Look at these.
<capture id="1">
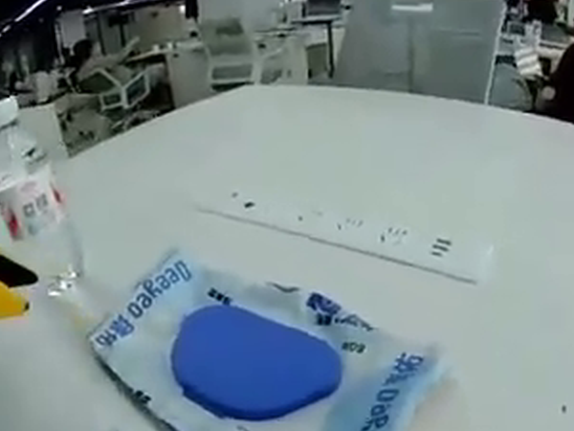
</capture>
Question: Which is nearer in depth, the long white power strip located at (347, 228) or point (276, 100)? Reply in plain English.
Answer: The long white power strip located at (347, 228) is the nearer one.

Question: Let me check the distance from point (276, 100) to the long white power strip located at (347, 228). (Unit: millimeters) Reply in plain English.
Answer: approx 612 millimetres

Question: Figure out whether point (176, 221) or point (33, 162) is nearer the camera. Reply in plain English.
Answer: point (33, 162)

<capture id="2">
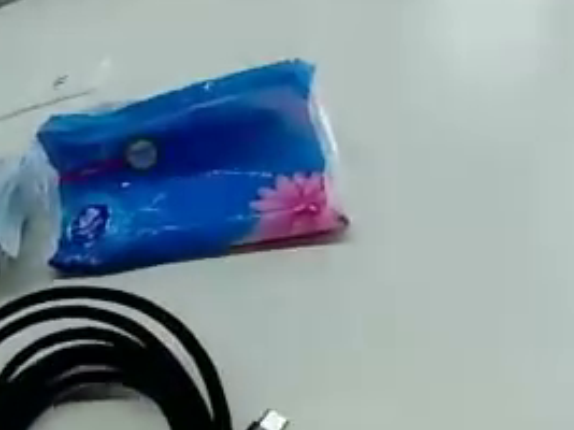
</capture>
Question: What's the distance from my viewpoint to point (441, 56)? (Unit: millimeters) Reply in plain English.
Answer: About 328 millimetres from the camera.

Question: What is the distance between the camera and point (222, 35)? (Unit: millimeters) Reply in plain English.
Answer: About 384 millimetres.

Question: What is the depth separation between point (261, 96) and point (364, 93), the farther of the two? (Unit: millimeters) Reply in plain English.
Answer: About 89 millimetres.

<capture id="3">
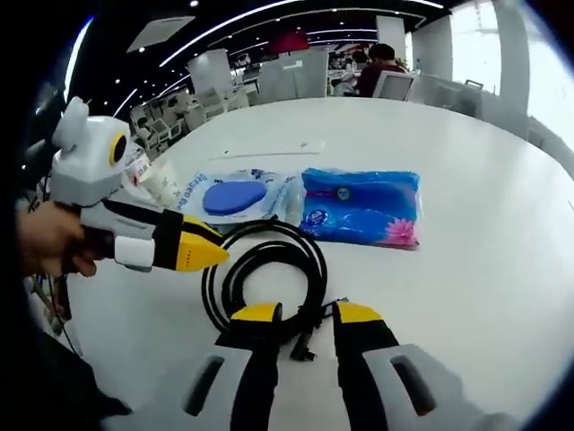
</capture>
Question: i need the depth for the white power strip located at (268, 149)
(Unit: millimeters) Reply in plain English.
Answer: Maybe 396 millimetres.

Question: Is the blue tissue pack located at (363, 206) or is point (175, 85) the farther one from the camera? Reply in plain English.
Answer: My answer is point (175, 85).

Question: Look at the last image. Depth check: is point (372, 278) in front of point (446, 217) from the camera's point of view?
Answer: Yes.

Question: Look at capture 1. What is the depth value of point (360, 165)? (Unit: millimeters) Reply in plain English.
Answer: That's 508 millimetres.

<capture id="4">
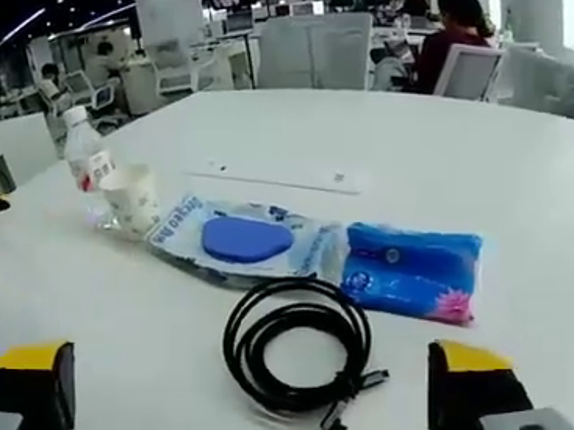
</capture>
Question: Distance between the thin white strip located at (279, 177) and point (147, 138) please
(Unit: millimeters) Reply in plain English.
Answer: The distance is about 455 millimetres.

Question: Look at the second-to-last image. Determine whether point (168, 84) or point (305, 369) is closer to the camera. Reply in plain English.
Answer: I'd say point (305, 369).

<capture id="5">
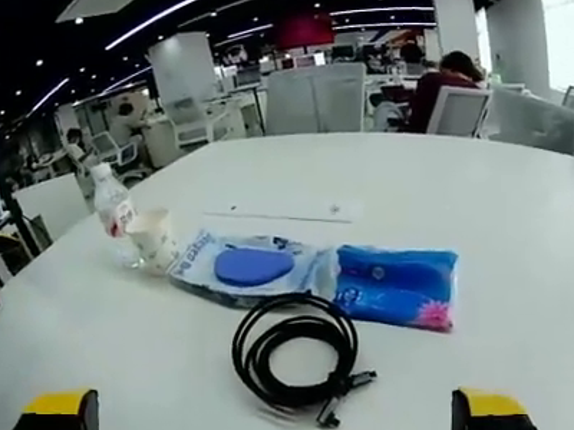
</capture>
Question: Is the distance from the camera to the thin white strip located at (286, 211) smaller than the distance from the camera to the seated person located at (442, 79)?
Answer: Yes.

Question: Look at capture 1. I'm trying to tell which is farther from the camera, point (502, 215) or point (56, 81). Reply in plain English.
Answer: It's point (56, 81).

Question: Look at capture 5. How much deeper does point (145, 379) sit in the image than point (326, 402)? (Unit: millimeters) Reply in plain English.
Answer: My estimate is 46 millimetres.

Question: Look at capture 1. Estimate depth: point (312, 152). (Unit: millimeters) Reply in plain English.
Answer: About 565 millimetres.

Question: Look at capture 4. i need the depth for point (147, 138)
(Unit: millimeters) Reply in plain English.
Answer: Close to 786 millimetres.

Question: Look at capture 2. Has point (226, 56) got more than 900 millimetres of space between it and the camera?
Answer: No.

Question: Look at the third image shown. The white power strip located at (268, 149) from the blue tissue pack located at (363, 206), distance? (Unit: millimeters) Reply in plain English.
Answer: 279 millimetres or so.

